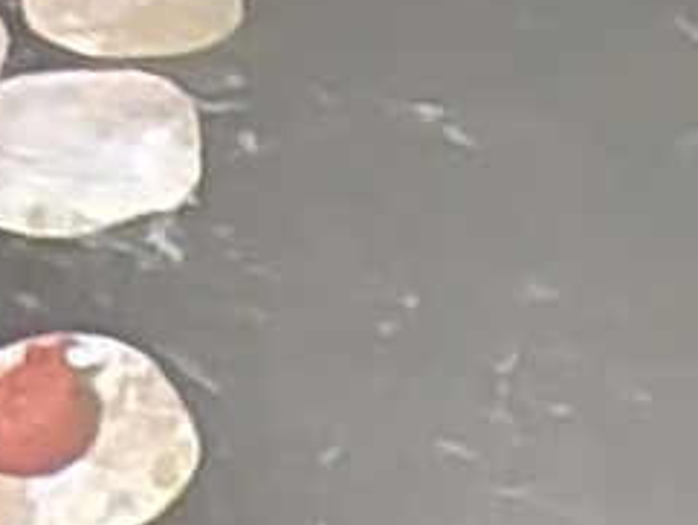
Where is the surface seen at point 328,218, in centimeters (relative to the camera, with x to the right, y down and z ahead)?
(-0.7, -1.5, 74.3)

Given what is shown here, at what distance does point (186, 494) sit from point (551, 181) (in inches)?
7.08

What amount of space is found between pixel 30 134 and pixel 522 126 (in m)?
0.171

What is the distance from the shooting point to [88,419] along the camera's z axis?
0.673 m

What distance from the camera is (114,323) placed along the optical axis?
0.710 meters

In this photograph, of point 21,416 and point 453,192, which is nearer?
point 21,416

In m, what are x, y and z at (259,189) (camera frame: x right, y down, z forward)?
(-0.030, -0.024, 0.751)

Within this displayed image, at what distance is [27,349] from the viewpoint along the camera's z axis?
69.1 cm

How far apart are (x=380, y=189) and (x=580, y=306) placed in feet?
0.279

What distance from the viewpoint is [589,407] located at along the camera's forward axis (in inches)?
26.88

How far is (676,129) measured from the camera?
0.768 meters

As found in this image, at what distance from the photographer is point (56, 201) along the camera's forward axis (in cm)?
74.8

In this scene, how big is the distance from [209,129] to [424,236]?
0.299 feet

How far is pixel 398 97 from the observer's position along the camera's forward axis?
0.791 meters

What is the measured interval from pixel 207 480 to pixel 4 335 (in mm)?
92

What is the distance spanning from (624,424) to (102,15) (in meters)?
0.264

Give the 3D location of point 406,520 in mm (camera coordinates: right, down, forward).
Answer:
(17, 75, 651)

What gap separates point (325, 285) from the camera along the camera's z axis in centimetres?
71.7

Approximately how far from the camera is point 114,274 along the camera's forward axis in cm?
72.7
